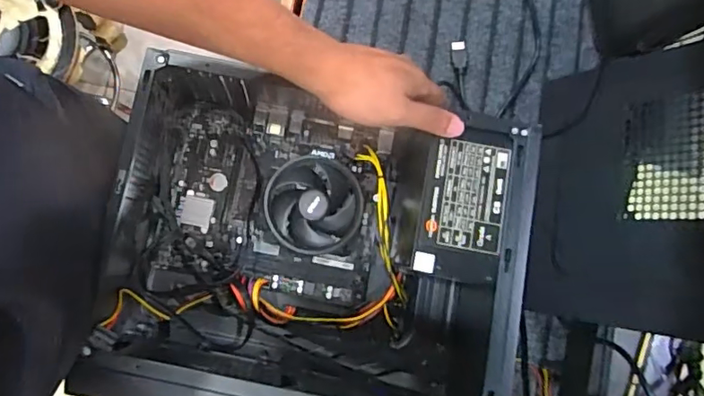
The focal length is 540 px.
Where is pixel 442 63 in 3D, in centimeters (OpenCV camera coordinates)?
(10.6, -16.2, 65.6)

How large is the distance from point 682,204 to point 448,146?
21.0 centimetres

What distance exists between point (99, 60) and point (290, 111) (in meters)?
0.976

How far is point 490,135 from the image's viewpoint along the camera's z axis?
1.581 feet

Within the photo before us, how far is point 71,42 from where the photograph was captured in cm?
93.3

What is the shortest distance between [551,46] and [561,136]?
0.135 metres

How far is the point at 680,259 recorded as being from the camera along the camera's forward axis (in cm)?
49.0

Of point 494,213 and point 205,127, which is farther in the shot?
point 205,127

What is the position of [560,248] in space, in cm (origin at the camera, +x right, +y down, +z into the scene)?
(21.0, 4.9, 58.6)

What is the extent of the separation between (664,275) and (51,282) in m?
0.478

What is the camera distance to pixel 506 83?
66.4 cm

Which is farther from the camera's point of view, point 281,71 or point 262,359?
point 262,359

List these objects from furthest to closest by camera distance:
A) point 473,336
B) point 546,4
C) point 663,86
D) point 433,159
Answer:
point 546,4
point 473,336
point 663,86
point 433,159

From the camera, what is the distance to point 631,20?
0.608 metres

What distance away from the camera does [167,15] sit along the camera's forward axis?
32.4cm

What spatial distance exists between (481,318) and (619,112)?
257 millimetres

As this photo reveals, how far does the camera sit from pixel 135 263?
54.8cm

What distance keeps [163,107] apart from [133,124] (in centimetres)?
9.2

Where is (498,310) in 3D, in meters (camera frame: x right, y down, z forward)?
(0.117, 0.090, 0.469)

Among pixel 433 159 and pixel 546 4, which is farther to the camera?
pixel 546 4

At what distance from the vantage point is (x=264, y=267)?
0.586m

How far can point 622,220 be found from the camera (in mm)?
545

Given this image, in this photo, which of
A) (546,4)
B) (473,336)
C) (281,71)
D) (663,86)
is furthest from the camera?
(546,4)
